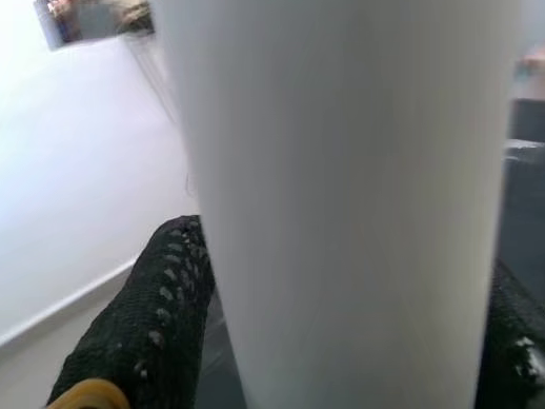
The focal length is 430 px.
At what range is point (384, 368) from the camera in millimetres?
54

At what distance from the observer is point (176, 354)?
0.06m

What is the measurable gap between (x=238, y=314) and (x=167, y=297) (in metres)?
0.01

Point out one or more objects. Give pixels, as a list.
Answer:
- leg [348,195]

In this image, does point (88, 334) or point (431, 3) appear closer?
point (431, 3)

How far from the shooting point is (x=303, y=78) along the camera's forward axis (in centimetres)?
4.2

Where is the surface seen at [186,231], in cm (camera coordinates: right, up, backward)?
(-1.6, -0.5, -7.6)

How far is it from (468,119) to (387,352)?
3.0cm

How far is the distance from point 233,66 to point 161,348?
0.04 metres

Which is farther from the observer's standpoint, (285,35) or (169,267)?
(169,267)

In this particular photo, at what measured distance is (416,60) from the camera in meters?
0.04

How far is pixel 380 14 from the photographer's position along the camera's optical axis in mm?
39

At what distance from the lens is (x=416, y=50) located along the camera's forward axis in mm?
40

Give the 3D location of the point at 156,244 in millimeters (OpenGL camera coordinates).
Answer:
(-21, -7, -76)

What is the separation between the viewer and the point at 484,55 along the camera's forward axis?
42mm

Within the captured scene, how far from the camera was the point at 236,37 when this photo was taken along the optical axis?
4.2 centimetres
